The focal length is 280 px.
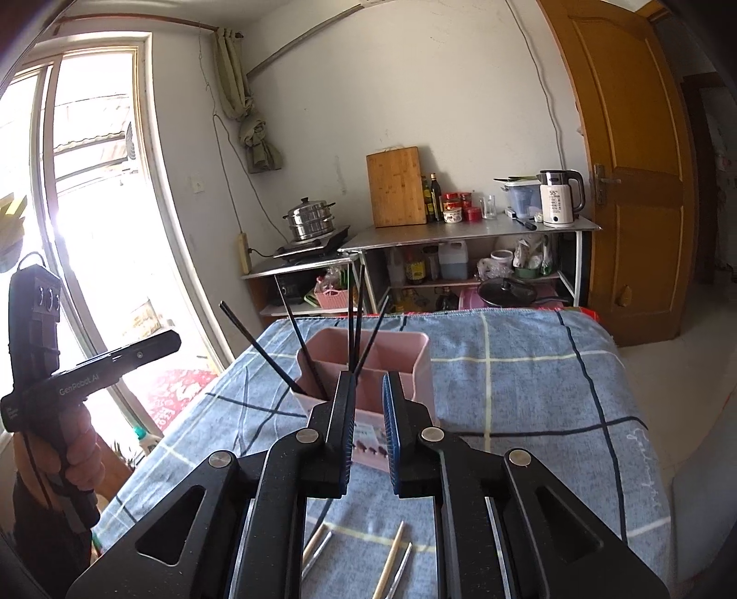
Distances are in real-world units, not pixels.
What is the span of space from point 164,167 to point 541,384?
163.5 cm

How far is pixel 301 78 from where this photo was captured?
1.312m

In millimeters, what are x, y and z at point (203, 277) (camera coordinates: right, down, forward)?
(-847, -166, 1296)

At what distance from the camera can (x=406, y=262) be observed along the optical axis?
1561 millimetres

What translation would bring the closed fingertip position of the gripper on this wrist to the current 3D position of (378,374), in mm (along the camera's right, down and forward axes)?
(11, 32, 162)

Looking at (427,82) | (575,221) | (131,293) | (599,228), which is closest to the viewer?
(599,228)

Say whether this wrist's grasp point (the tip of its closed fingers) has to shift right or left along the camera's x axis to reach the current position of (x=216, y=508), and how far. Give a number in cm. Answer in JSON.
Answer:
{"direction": "left", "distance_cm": 3.6}

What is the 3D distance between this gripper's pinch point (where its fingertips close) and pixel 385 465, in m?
0.225

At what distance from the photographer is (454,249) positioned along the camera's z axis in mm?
1437

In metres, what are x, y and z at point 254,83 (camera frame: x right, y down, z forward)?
(-0.775, -1.557, 1.367)

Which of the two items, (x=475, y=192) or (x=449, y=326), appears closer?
(x=449, y=326)

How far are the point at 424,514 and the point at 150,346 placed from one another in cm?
29.7

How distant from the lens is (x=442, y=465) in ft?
0.212

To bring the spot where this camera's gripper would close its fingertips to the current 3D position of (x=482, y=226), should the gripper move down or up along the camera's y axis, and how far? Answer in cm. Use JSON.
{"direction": "up", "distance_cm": 42.2}

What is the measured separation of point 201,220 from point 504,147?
5.422ft

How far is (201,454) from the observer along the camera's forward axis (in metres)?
0.361

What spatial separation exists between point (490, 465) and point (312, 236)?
1.482m

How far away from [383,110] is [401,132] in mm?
177

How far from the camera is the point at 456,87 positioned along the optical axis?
112.9cm

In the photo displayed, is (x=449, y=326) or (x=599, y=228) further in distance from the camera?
(x=599, y=228)

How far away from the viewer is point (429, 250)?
1.526m

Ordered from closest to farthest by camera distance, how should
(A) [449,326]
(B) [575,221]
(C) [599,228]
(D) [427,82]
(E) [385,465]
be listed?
1. (E) [385,465]
2. (A) [449,326]
3. (C) [599,228]
4. (B) [575,221]
5. (D) [427,82]

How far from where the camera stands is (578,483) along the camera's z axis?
194 mm

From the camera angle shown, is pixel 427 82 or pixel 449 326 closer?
pixel 449 326

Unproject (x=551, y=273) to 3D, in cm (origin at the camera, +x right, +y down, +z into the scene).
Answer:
(99.5, -19.2, 128.7)

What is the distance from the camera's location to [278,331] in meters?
0.700

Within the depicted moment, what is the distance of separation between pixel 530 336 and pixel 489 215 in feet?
3.464
